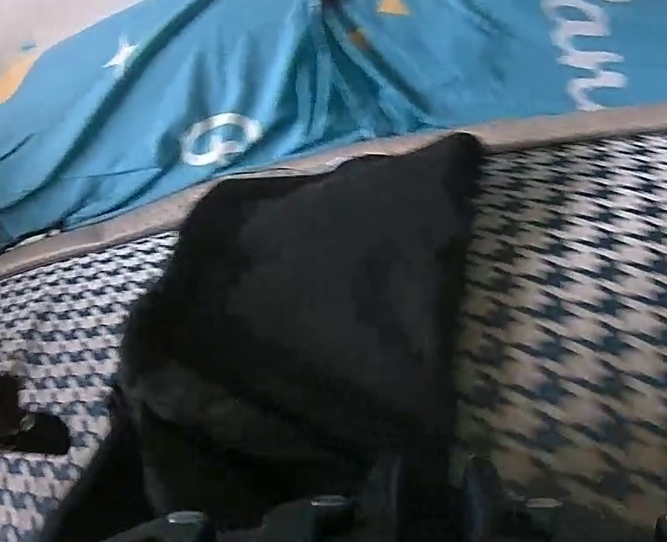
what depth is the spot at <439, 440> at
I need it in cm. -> It's roughly 22.5 centimeters from the lens.
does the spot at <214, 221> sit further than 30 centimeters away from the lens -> yes
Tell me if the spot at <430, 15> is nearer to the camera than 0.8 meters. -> yes
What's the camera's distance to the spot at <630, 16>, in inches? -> 14.2 inches or so.
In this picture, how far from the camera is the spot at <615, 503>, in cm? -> About 18.7 centimeters.
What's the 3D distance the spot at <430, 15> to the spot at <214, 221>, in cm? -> Roughly 19.4 centimeters in a straight line.
